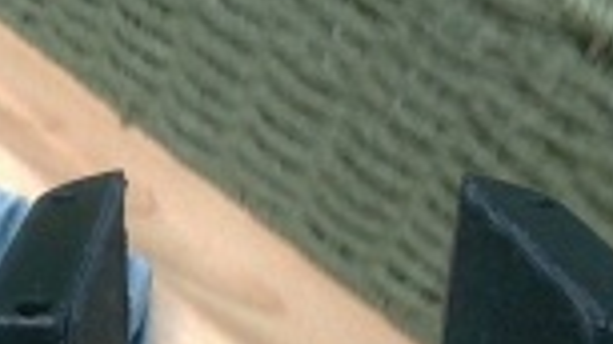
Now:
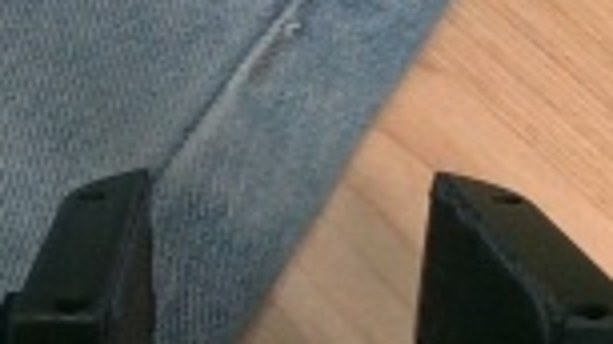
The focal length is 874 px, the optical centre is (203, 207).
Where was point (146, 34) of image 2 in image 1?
out of view
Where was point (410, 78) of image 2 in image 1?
out of view
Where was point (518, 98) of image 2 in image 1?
out of view
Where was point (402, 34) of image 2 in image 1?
out of view
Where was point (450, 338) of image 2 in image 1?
on the gripper
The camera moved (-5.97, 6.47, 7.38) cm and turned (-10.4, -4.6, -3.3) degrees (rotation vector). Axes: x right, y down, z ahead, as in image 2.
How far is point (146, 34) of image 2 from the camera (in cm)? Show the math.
Match in image 1: out of view, so can't triangulate
Estimated depth ≈ 14.0 cm
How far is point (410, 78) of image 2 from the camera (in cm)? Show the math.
Match in image 1: out of view, so can't triangulate
Estimated depth ≈ 14.6 cm
